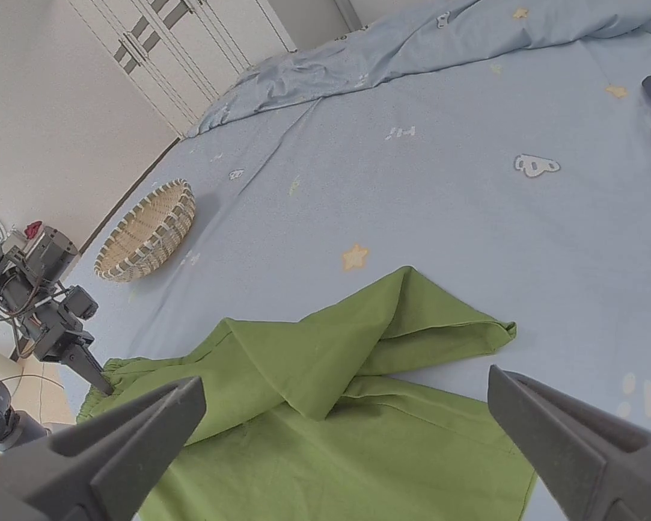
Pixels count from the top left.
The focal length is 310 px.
Input: The spot at pixel (516, 341) — depth?
(A) 46.7 cm
(B) 99.4 cm
(C) 21.9 cm
(D) 211.8 cm
Output: C
Input: How far back is the spot at pixel (222, 101) relative to the spot at pixel (469, 80), as seen by the camera?
(A) 67.6 cm
(B) 43.2 cm
Output: A
Input: For this image, is the camera closer to the spot at pixel (171, 239) or not, when compared with the spot at pixel (224, 402)?
(A) No
(B) Yes
Output: A
Input: If I'm looking through this camera, how far away is the spot at pixel (262, 212)?
(A) 52.6 cm
(B) 12.1 cm
(C) 25.2 cm
Output: A
Input: Please compute the straight-line distance between the spot at pixel (171, 239) and the spot at pixel (222, 101).
(A) 84.5 cm
(B) 52.6 cm
Output: A
Input: Say the depth of the spot at pixel (160, 280).
(A) 34.4 cm
(B) 12.6 cm
(C) 56.9 cm
(D) 20.8 cm
Output: C
Input: Next, the distance between the spot at pixel (160, 280) and the spot at pixel (224, 402).
(A) 81.6 cm
(B) 40.4 cm
(C) 164.9 cm
(D) 333.2 cm
Output: B
